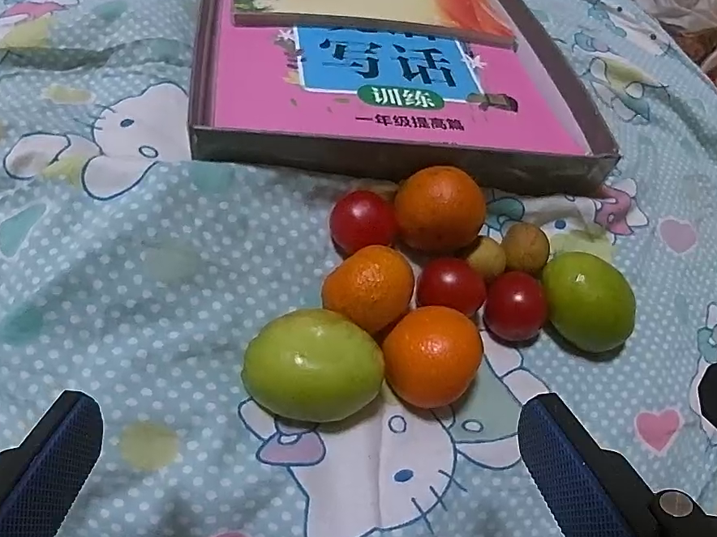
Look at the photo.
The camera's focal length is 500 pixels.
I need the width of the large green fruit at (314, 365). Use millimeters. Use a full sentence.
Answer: The true width of the large green fruit at (314, 365) is 49 millimeters.
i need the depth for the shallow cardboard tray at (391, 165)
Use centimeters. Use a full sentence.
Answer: From where the picture was taken, the shallow cardboard tray at (391, 165) is about 22.0 centimeters away.
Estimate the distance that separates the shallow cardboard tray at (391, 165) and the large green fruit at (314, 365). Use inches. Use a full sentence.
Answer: Taking depth into account, the shallow cardboard tray at (391, 165) and the large green fruit at (314, 365) are 4.0 inches apart.
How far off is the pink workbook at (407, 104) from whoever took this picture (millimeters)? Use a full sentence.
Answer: In camera coordinates, the pink workbook at (407, 104) has a depth of 270 millimeters.
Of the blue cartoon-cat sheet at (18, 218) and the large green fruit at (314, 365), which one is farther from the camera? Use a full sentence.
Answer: Comparing the large green fruit at (314, 365) with the blue cartoon-cat sheet at (18, 218), the object at greater depth is the blue cartoon-cat sheet.
